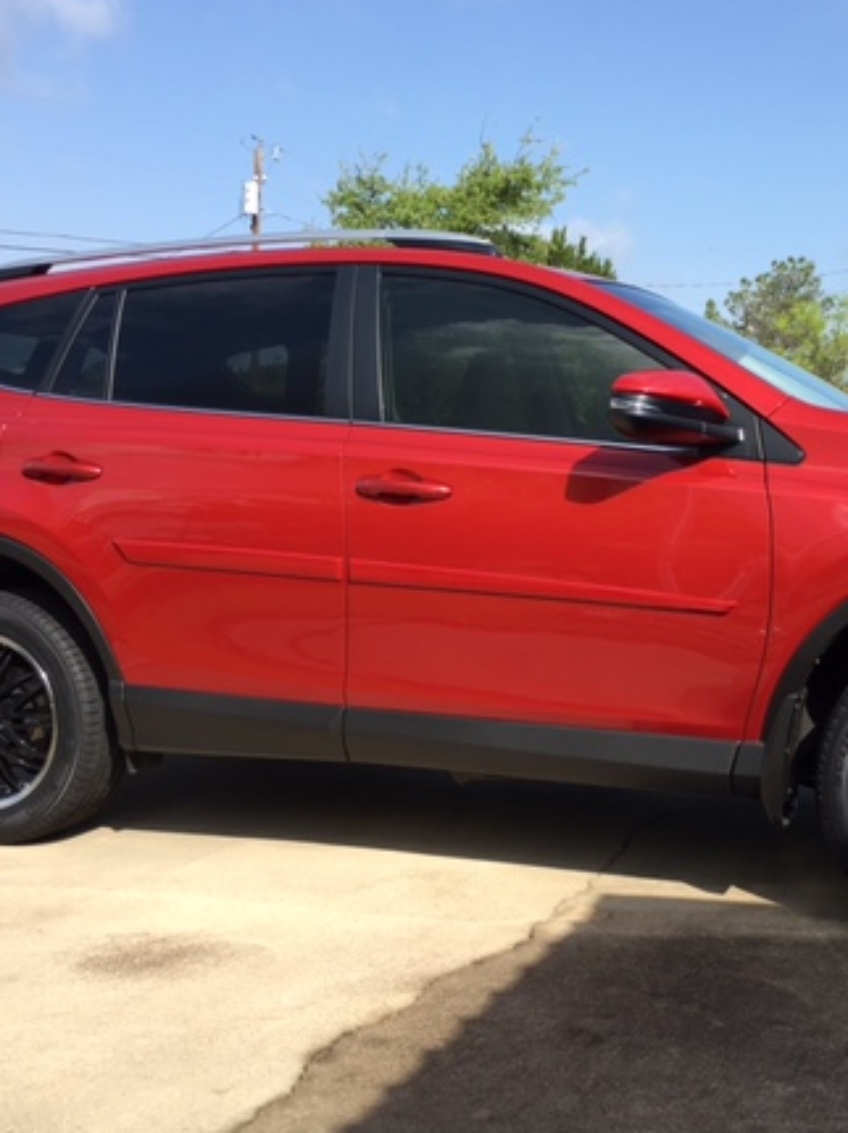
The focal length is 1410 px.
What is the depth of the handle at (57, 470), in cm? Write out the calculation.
Edges: (21, 470), (102, 470)
Physical size ≈ 21.5 cm
Size in the image = 102 - 21 = 81 px
Depth = focal length * physical size / size in the image = 1410 * 21.5 / 81 = 374.3 cm
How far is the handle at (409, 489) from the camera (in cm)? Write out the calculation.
Edges: (355, 489), (451, 489)
Physical size ≈ 23.5 cm
Size in the image = 451 - 355 = 96 px
Depth = focal length * physical size / size in the image = 1410 * 23.5 / 96 = 345.2 cm
